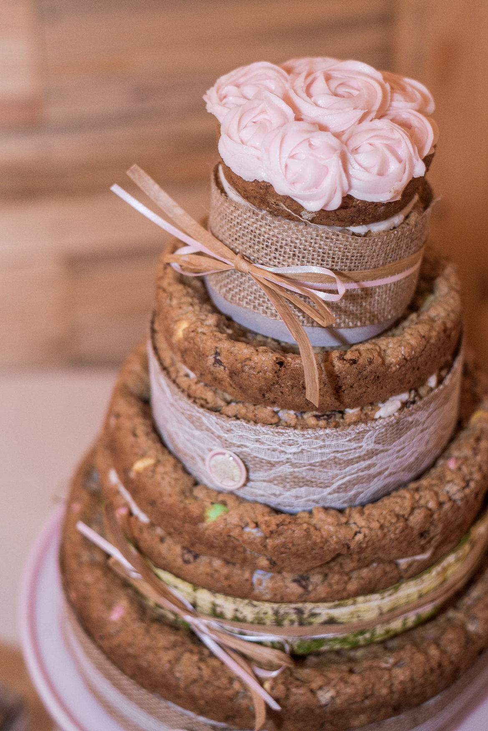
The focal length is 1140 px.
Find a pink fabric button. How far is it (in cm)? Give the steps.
Pixel: (226, 469)
Edge pixels: (209, 452), (242, 485)
Apparent span = √((242 - 209)² + (485 - 452)²) = 47 px
Actual span ≈ 2.4 cm
Depth = focal length × actual span / apparent span = 1140 × 2.4 / 47 = 58.2 cm
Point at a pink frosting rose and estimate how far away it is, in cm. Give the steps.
Pixel: (339, 95)
Edge pixels: (290, 98), (389, 91)
Apparent span = √((389 - 290)² + (98 - 91)²) = 99 px
Actual span ≈ 4.7 cm
Depth = focal length × actual span / apparent span = 1140 × 4.7 / 99 = 54.1 cm
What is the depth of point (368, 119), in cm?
52.9
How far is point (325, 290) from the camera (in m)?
0.55
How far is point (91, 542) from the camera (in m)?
0.69
